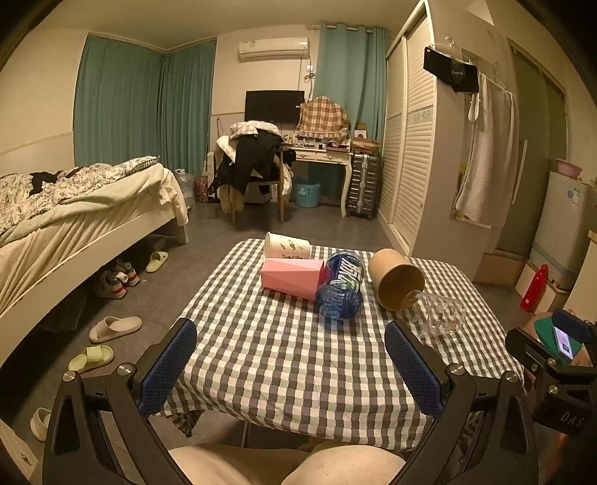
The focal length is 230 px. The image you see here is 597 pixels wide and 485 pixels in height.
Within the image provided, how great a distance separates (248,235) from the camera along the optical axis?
1.887 metres

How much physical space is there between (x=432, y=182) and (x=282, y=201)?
51.46 inches

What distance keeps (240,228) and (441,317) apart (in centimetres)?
188.9

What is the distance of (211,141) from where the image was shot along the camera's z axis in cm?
280.7

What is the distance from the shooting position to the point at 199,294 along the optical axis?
0.365m

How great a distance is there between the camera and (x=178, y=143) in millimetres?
2898

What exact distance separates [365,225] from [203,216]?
1685 mm

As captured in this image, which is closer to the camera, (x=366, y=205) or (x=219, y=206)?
(x=366, y=205)

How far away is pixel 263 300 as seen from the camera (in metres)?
0.366

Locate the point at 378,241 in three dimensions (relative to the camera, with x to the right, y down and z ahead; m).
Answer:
(0.771, -0.119, 1.919)

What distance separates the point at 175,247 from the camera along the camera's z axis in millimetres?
1623

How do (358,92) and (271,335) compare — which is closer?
(271,335)

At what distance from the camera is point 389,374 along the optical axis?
0.791ft

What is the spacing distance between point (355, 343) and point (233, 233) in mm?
1743

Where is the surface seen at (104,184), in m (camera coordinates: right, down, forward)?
(-0.965, -0.367, 0.859)

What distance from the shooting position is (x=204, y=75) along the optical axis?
234.9 cm

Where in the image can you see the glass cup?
(440, 312)

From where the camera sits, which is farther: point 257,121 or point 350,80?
point 350,80
